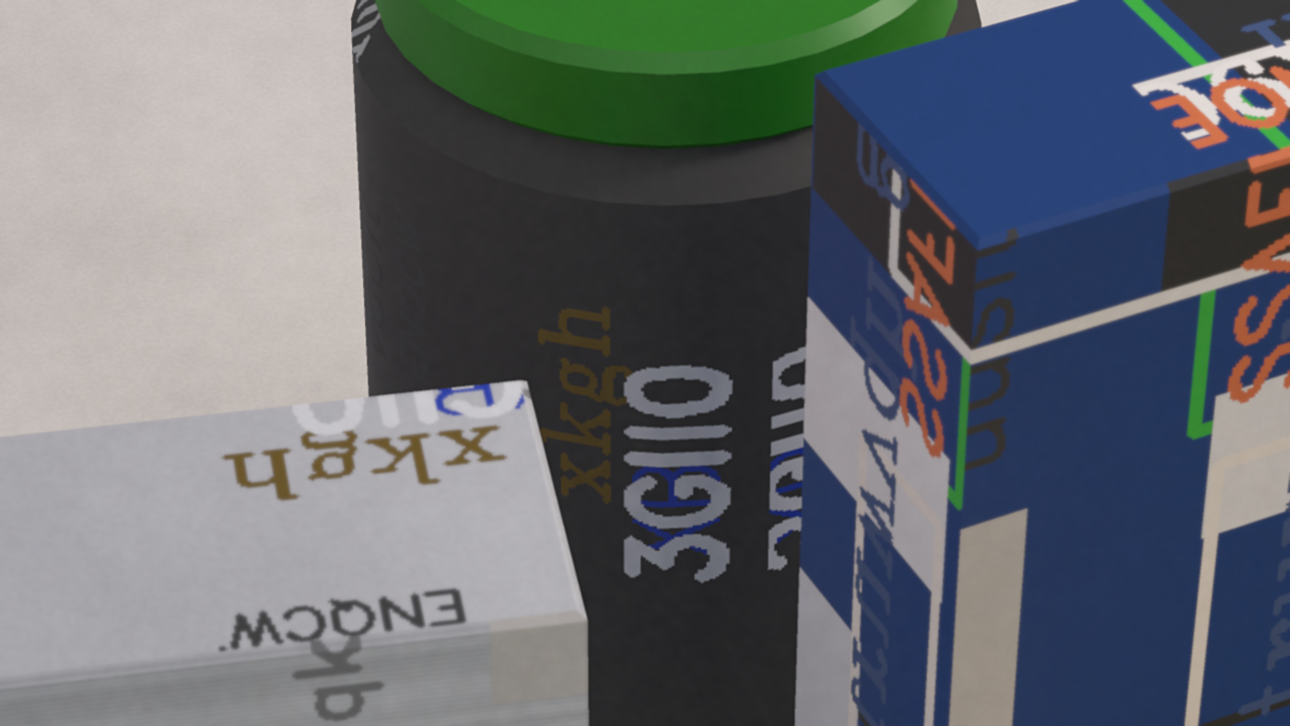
The point at [441, 374] has a depth from the camera of 59.8 cm.
The point at [1112, 681] has a depth from the camera of 50.5 cm.
The point at [349, 492] has a depth from the camera of 42.6 cm.
